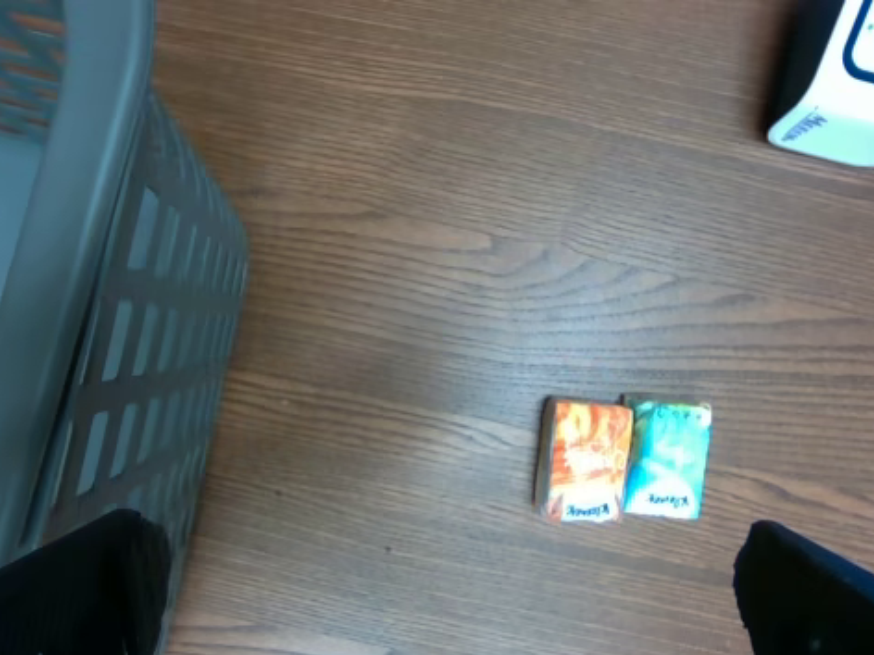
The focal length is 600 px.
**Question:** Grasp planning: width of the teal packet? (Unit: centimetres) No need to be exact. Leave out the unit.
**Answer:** 5

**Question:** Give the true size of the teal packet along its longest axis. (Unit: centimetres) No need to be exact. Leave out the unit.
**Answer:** 7

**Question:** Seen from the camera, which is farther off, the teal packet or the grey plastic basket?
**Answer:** teal packet

